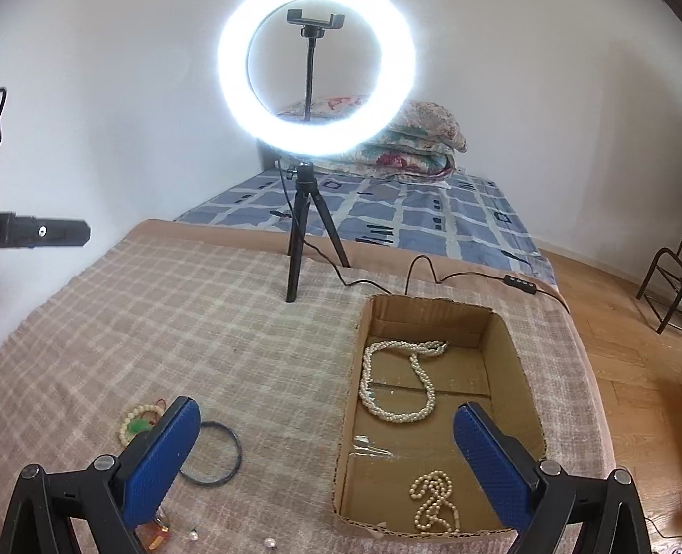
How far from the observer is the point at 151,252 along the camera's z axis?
560 mm

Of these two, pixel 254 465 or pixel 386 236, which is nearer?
pixel 254 465

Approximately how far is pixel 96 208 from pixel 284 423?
0.63 m

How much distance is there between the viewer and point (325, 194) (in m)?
0.92

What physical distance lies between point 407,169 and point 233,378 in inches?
39.28

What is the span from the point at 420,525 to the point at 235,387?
9.35 inches

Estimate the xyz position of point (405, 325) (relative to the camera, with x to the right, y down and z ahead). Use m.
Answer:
(0.081, 0.059, 0.372)

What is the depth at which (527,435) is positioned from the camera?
0.21 meters

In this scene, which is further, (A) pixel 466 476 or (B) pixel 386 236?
(B) pixel 386 236

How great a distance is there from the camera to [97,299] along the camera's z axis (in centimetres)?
42.0

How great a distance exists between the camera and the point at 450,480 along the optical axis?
0.22 metres

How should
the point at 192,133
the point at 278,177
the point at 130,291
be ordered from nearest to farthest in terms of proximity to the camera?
the point at 130,291 < the point at 192,133 < the point at 278,177

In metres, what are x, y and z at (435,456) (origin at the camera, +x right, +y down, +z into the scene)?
(0.091, 0.165, 0.242)

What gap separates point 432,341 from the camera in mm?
368

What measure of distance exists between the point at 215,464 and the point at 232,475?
0.070 feet

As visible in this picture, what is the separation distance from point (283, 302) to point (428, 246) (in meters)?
0.37

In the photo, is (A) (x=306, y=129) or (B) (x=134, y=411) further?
(A) (x=306, y=129)

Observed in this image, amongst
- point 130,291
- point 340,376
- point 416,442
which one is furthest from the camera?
point 130,291

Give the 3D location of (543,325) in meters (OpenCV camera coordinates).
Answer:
(0.332, 0.070, 0.417)

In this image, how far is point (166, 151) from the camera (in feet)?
2.27

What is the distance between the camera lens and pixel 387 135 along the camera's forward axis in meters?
1.03

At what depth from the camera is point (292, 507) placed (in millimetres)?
202

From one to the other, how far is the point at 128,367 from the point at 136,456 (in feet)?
1.11
